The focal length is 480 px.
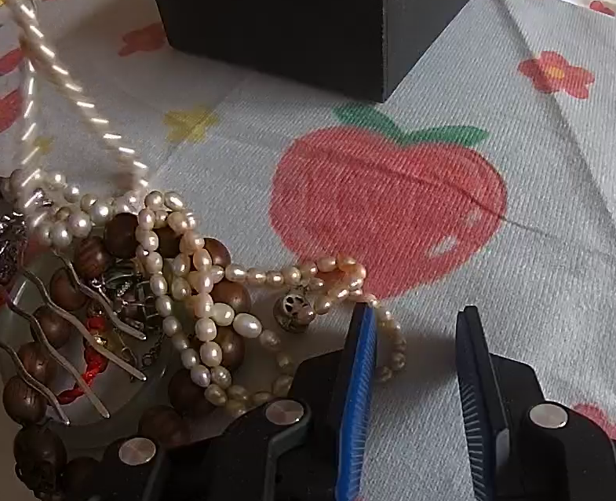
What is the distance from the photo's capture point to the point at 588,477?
57mm

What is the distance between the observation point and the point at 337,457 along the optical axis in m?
0.076

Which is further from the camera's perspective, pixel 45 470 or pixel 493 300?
pixel 493 300

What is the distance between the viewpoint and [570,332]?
12.0 cm

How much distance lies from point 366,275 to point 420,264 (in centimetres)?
1.6

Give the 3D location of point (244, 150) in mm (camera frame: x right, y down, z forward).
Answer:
(-25, -37, 179)

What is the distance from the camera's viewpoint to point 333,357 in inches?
3.98

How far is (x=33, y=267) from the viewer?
15.2cm

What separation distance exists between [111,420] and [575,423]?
11.5 cm

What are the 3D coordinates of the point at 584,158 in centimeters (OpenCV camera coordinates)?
(10.0, -3.3, 15.4)

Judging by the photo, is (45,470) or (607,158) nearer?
(45,470)

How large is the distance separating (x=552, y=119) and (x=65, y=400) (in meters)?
0.196

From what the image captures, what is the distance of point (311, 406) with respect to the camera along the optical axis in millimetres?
86

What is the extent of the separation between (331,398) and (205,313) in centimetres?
4.6

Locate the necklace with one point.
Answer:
[51,83]

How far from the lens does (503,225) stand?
144 mm

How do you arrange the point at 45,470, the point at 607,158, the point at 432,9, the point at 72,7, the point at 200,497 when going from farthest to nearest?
the point at 72,7 > the point at 432,9 > the point at 607,158 > the point at 45,470 > the point at 200,497

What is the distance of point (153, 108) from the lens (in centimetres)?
20.3
